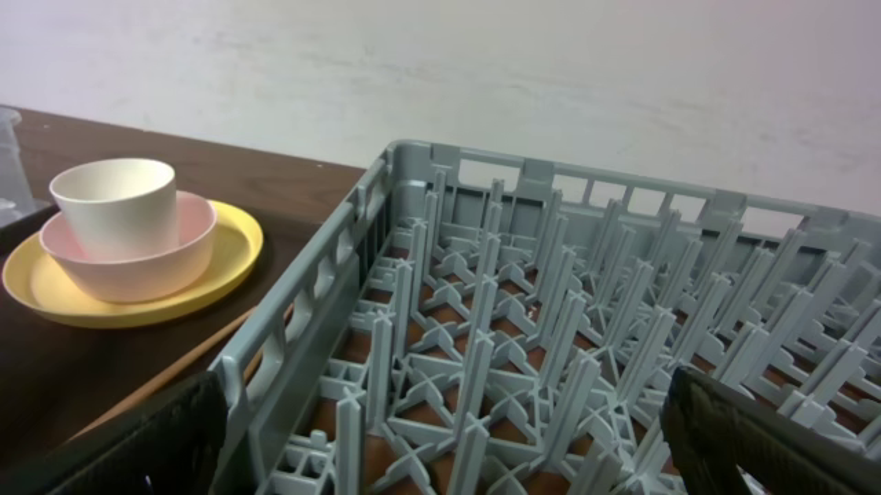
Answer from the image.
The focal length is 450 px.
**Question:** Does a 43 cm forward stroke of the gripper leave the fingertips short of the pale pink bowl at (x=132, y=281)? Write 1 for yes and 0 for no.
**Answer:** 0

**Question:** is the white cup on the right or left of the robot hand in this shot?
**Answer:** left

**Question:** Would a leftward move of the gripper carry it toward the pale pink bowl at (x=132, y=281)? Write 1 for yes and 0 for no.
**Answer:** 1

